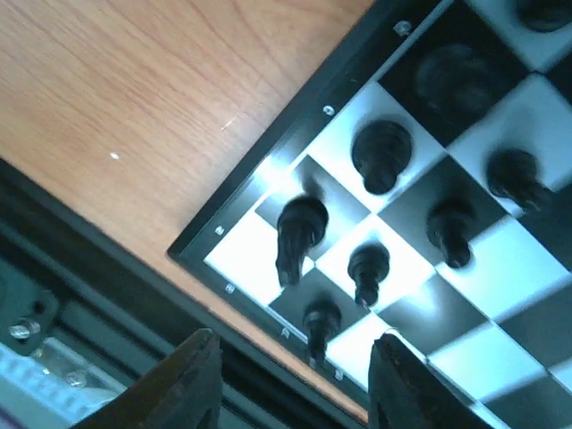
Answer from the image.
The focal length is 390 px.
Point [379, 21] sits 4.3 in from the camera.
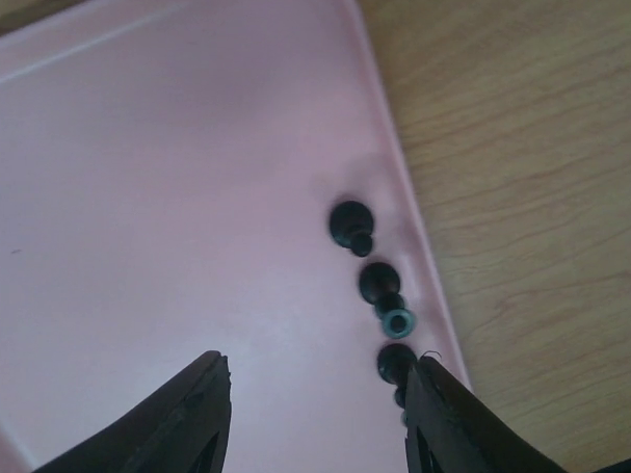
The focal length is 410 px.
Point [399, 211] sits 6.8 in from the camera.
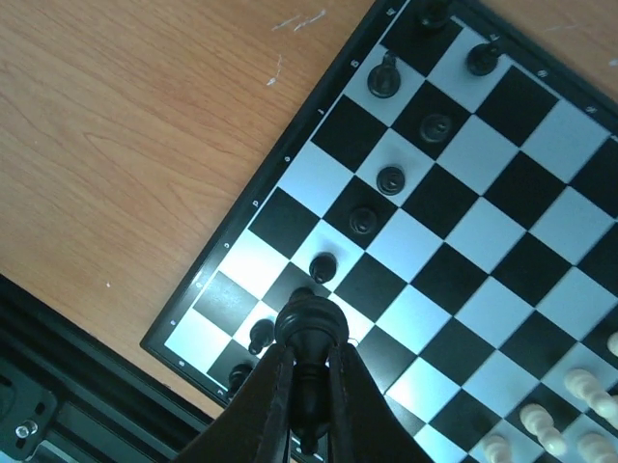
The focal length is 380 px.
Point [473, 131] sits 8.0 in from the camera.
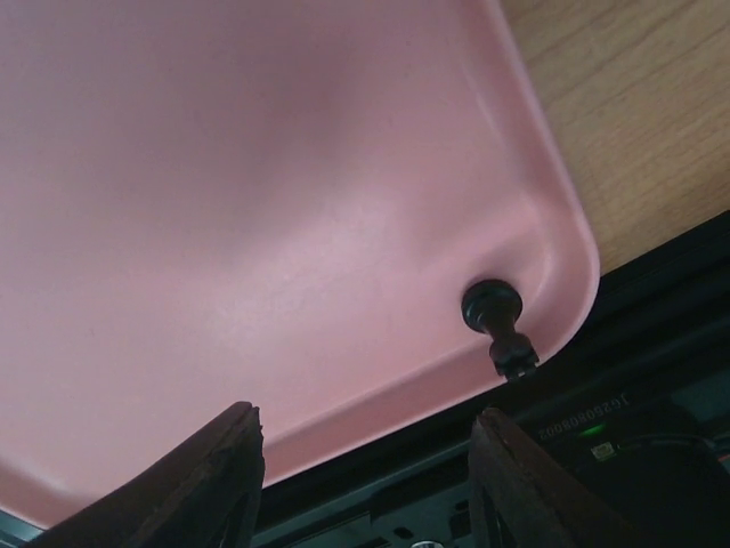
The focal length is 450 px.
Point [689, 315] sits 5.8 in from the camera.
